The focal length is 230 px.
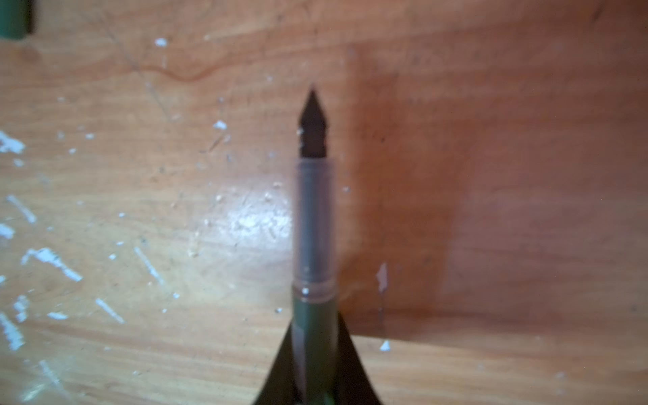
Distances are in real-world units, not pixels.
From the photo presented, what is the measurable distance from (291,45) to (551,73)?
0.07 meters

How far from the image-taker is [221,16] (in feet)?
0.21

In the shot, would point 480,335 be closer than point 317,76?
No

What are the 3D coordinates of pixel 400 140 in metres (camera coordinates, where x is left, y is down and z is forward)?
(-0.024, -0.016, 0.066)

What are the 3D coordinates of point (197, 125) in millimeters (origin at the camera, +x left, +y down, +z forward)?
(40, -23, 77)

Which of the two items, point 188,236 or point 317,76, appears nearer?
point 317,76

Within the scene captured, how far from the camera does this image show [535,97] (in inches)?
2.22

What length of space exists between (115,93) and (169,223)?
47mm

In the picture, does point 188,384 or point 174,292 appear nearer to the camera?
point 174,292

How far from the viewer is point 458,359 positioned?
0.09 m

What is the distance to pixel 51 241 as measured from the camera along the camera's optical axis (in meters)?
0.12

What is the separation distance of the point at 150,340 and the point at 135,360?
0.03 metres

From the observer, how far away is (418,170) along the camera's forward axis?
6.8 centimetres

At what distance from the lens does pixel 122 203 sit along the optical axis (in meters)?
0.10

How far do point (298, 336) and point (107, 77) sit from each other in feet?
0.33

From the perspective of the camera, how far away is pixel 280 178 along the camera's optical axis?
0.255 ft

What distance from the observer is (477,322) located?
83 mm
